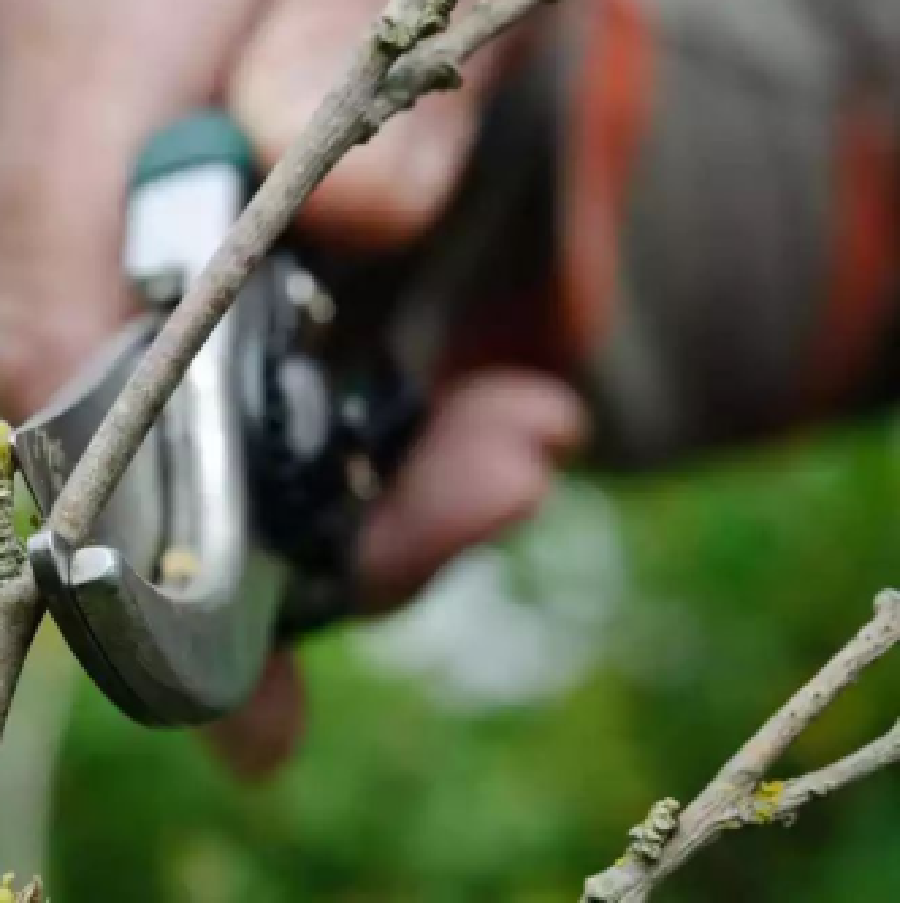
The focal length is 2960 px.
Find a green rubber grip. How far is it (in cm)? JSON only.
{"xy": [196, 147], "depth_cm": 57.6}
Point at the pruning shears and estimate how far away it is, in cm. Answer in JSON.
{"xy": [212, 456], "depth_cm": 48.6}
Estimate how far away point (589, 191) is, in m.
0.792
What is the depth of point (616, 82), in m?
0.805
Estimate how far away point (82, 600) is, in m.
0.321
